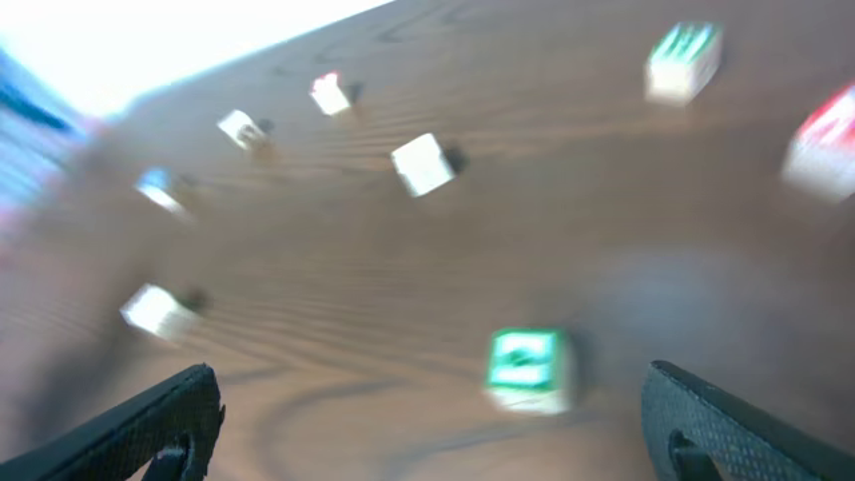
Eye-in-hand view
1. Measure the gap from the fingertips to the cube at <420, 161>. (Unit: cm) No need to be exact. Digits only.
24
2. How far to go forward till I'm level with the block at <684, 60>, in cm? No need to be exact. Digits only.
22
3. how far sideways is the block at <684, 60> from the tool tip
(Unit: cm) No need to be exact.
16 right
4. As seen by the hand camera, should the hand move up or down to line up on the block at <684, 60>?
up
